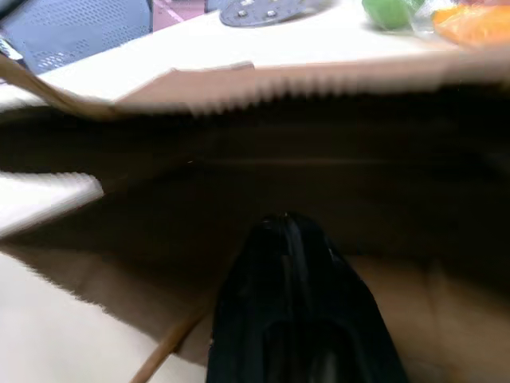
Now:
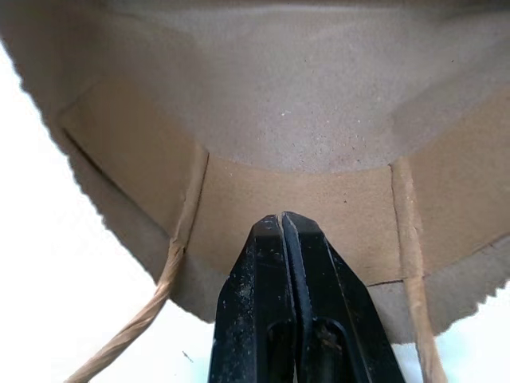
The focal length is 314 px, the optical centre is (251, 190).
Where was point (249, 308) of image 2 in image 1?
on the gripper
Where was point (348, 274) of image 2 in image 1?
on the gripper
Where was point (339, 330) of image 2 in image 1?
on the gripper
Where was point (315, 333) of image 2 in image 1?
on the gripper
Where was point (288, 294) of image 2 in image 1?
on the gripper
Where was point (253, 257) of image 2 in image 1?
on the gripper
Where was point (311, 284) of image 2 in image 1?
on the gripper
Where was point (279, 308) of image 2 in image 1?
on the gripper
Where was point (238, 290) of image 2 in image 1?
on the gripper
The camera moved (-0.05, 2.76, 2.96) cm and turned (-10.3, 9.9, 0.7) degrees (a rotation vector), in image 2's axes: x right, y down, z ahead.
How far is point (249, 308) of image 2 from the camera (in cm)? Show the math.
Match in image 1: it moves with the camera, so can't triangulate
Depth: about 5.9 cm
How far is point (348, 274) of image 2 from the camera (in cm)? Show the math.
Match in image 1: it moves with the camera, so can't triangulate
Depth: about 6.9 cm
